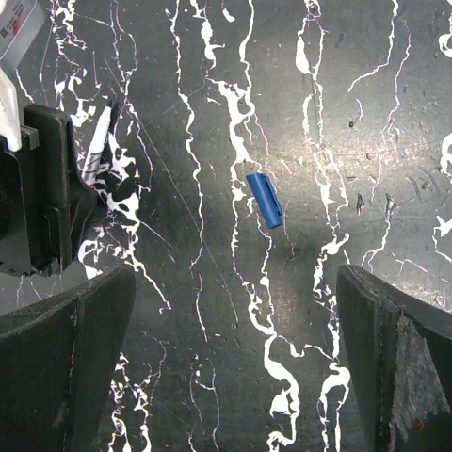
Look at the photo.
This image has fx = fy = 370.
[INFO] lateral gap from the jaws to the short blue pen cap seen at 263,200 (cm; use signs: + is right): 1.6
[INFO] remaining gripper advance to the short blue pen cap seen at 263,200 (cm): 10.4
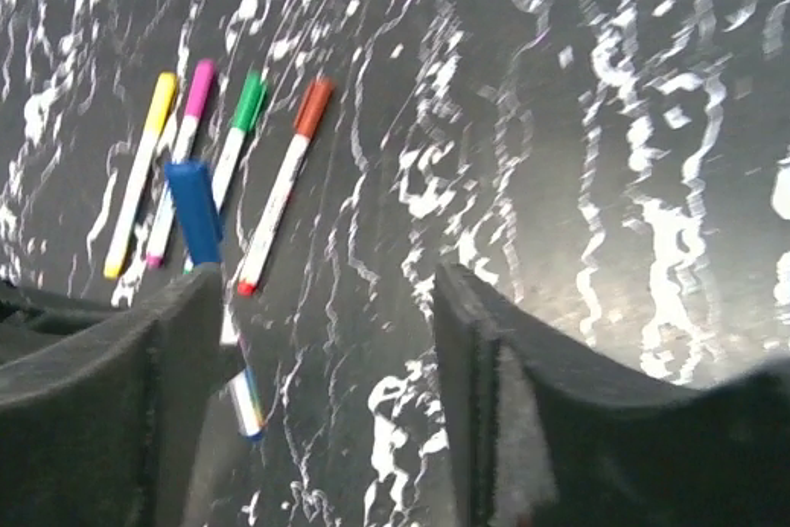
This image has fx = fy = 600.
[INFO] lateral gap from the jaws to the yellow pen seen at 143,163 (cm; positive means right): -13.5
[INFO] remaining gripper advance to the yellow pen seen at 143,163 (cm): 20.1
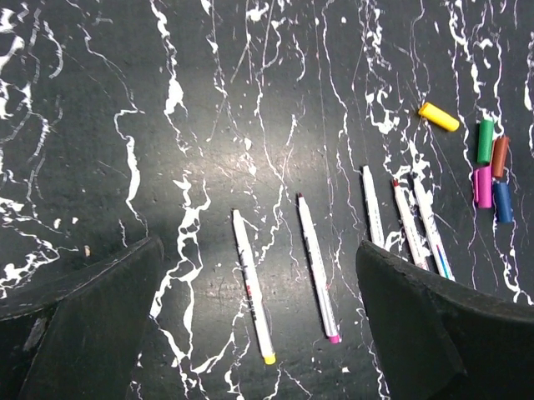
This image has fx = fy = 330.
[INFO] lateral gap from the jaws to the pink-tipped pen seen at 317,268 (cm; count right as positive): 4.8
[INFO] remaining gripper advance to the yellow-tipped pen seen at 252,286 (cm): 3.5
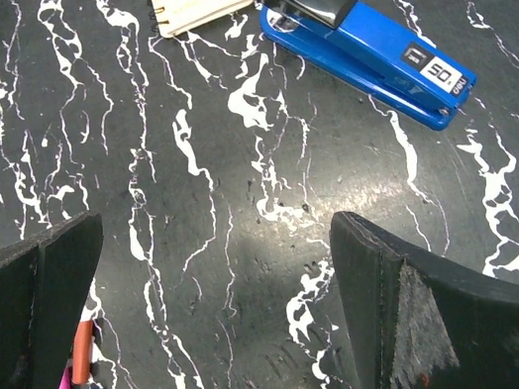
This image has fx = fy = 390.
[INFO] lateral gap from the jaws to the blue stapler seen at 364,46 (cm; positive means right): 8.5
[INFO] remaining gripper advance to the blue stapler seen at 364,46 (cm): 11.7
